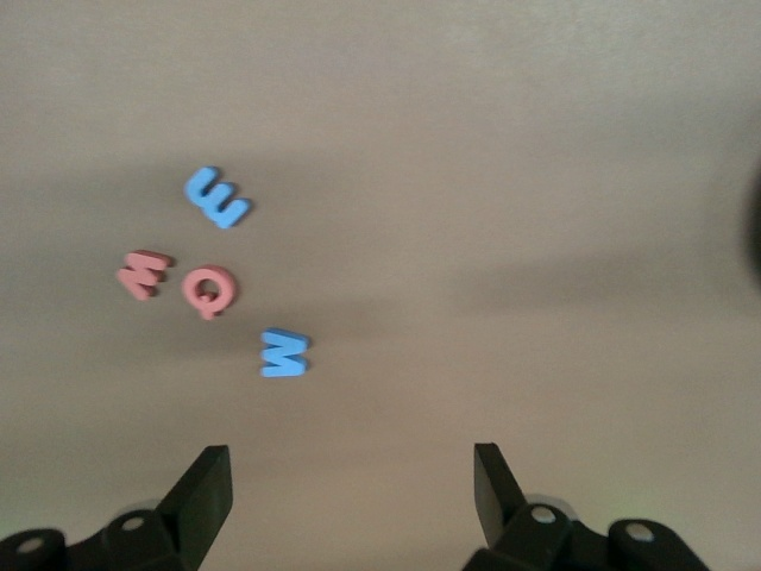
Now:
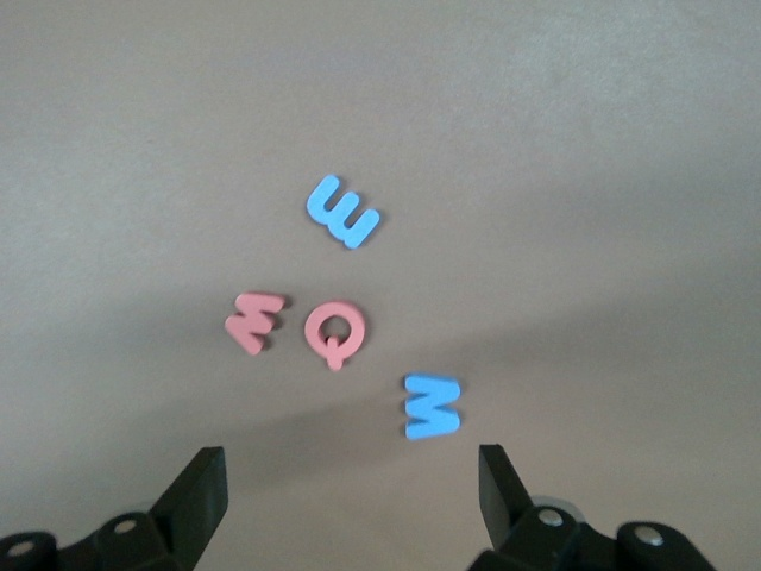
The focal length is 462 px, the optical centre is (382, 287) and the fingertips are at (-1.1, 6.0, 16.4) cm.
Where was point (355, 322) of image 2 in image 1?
[224, 285]
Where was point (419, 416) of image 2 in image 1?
[272, 361]
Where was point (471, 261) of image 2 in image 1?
[324, 247]
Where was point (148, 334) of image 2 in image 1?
[51, 275]
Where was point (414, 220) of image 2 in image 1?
[280, 209]
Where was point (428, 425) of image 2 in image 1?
[280, 368]
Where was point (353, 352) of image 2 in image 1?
[223, 308]
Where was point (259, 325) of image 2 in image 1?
[145, 278]
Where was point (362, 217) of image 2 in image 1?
[233, 204]
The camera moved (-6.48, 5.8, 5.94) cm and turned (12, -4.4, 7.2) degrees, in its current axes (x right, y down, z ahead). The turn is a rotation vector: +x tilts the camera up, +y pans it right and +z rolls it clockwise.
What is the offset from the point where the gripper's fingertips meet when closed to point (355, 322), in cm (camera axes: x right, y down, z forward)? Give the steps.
Match in image 1: (224, 285)
Lens distortion: small
With the camera's turn undone = (224, 285) rotated by (-12, 4.4, -7.2) degrees = (266, 400)
Parallax in x = 266 - 355 = -89 px
Pixels from centre = 266 - 382 = -116 px
Depth = (focal length * move right - pixels from centre * move ahead) / parallax = (462 * (-6.48) - (-116) * 5.94) / (-89) = (-2993.76 - (-689.04)) / (-89) = -2304.72 / (-89) = 25.9 cm
Right of the camera = (x - centre x) * depth / focal length = (355 - 382) * 25.9 / 462 = -1.5 cm
Down from the camera = (y - centre y) * depth / focal length = (322 - 287) * 25.9 / 462 = 2.0 cm
Offset = (right, down, depth) - fingertips = (-1.5, 2.0, 25.9) - (-1.1, 6.0, 16.4) = (-0.4, -4.0, 9.5) cm
Would the fingertips close on that exact spot? no
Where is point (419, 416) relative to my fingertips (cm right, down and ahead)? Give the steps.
Match in image 1: (272, 361)
Lens distortion: small
With the camera's turn undone = (272, 361) rotated by (-12, 4.4, -7.2) degrees = (320, 475)
Parallax in x = 320 - 419 = -99 px
Pixels from centre = 320 - 382 = -62 px
Depth = (focal length * move right - pixels from centre * move ahead) / parallax = (462 * (-6.48) - (-62) * 5.94) / (-99) = (-2993.76 - (-368.28)) / (-99) = -2625.48 / (-99) = 26.5 cm
Right of the camera = (x - centre x) * depth / focal length = (419 - 382) * 26.5 / 462 = 2.1 cm
Down from the camera = (y - centre y) * depth / focal length = (416 - 287) * 26.5 / 462 = 7.4 cm
Offset = (right, down, depth) - fingertips = (2.1, 7.4, 26.5) - (-1.1, 6.0, 16.4) = (3.2, 1.4, 10.1) cm
Would the fingertips close on that exact spot? no
